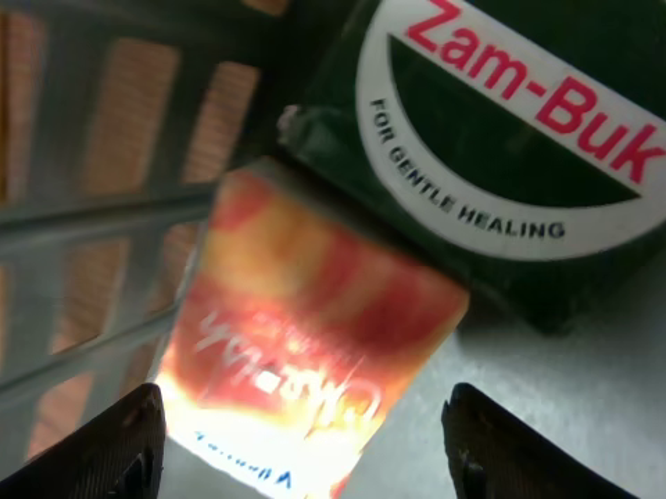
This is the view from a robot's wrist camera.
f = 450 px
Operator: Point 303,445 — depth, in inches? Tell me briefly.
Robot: The z-distance from the camera to point 303,445 is 3.8 inches.
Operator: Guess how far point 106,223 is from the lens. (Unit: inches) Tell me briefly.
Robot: The range from the camera to point 106,223 is 3.0 inches.
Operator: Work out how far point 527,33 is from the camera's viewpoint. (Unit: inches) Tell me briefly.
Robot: The camera is separated from point 527,33 by 2.7 inches.
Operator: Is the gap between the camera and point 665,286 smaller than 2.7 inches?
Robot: nope
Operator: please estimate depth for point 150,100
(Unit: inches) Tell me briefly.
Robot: The z-distance from the camera to point 150,100 is 2.8 inches.
